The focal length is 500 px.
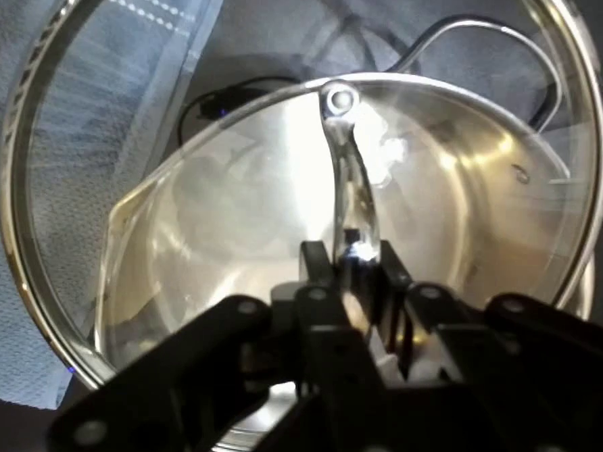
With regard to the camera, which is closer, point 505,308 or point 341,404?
point 341,404

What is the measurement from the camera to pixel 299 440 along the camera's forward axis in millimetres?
83

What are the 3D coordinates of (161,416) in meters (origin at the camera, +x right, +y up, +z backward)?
(-0.025, -0.034, -0.085)

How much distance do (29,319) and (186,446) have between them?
0.941 ft

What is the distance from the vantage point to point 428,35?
31.6 cm

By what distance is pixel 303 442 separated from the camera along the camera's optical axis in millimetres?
83

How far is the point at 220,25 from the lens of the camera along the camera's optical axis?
29.0cm

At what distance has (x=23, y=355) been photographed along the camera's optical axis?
32.8cm

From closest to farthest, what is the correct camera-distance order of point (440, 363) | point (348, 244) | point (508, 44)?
1. point (440, 363)
2. point (348, 244)
3. point (508, 44)

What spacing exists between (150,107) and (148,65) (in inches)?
0.94

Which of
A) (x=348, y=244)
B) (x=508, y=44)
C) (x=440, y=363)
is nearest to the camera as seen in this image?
(x=440, y=363)

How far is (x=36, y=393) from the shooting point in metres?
0.34

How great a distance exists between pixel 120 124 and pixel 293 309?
215 millimetres

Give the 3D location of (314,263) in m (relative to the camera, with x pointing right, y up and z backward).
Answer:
(0.004, -0.012, -0.152)

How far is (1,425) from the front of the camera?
0.35m

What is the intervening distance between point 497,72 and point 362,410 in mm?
306

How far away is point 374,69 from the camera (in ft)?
1.05

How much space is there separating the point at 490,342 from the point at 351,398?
3.6 centimetres

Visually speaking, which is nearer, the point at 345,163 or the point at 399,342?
the point at 399,342

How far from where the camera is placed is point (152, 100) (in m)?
0.29

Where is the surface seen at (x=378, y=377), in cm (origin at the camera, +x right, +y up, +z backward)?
(1.4, -2.8, -9.1)

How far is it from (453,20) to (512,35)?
4.0 cm

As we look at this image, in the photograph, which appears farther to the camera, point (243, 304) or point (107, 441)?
point (243, 304)
